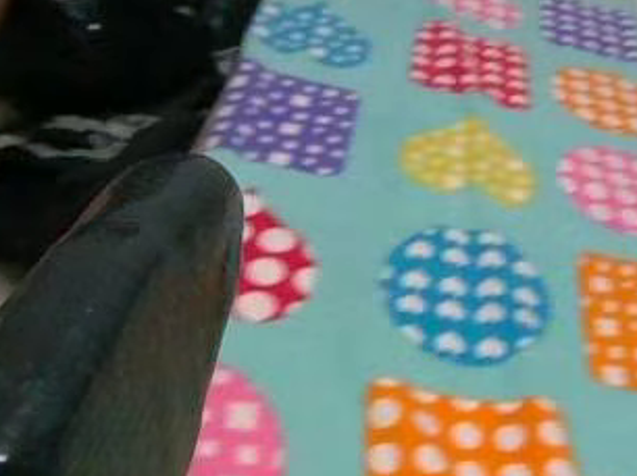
Q: Give me the range from the camera to the spot at pixel column 390, row 354.
A: 22.8 inches
Q: what depth is the spot at pixel column 73, row 163 at
A: 39.9 inches
Q: From the camera, how far is the spot at pixel column 257, row 88?
A: 31.0 inches
Q: Looking at this photo, would you say the spot at pixel column 279, row 57 is nearer to the camera than the spot at pixel column 188, row 183? Yes or no?
A: no
